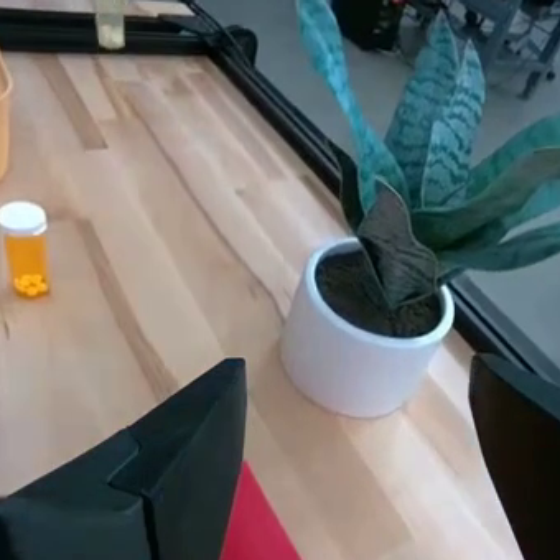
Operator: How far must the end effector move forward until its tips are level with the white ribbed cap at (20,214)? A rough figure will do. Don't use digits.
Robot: two hundred fourteen millimetres
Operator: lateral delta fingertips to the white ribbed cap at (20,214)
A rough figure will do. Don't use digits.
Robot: left: one hundred eighty-seven millimetres
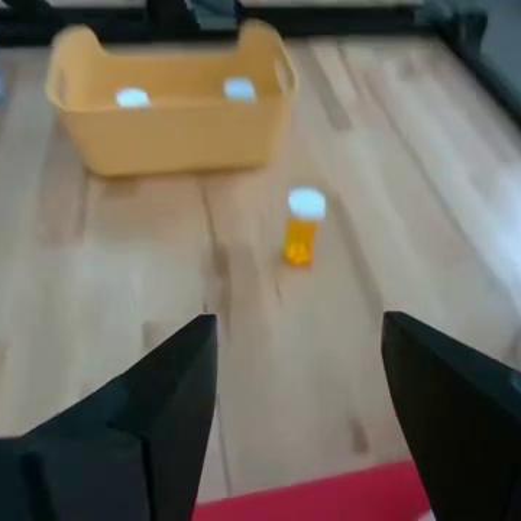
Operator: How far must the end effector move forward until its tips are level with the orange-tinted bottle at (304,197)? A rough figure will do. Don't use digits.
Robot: two hundred twenty-six millimetres
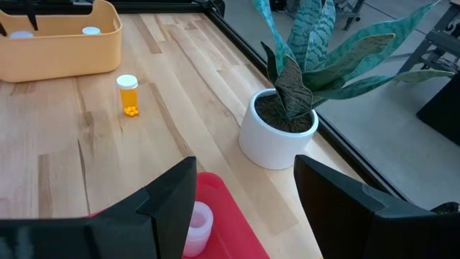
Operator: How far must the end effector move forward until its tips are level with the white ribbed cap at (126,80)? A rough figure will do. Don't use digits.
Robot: two hundred twenty-six millimetres
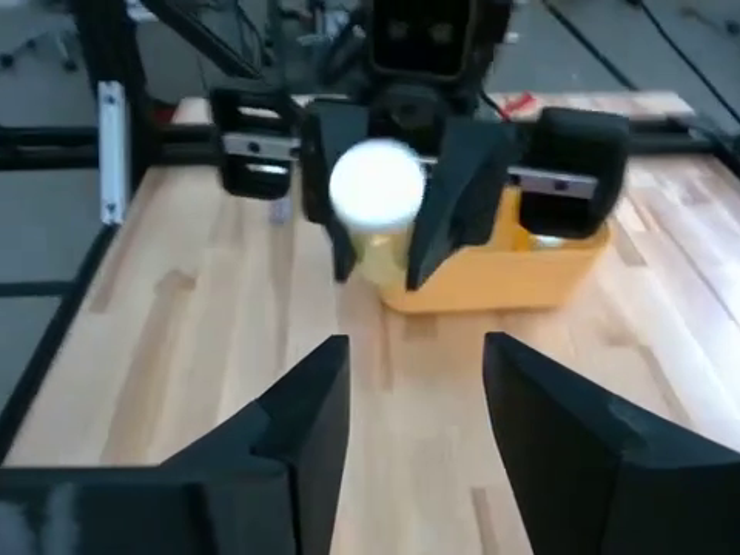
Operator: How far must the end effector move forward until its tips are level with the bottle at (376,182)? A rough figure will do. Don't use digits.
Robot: thirty-eight millimetres
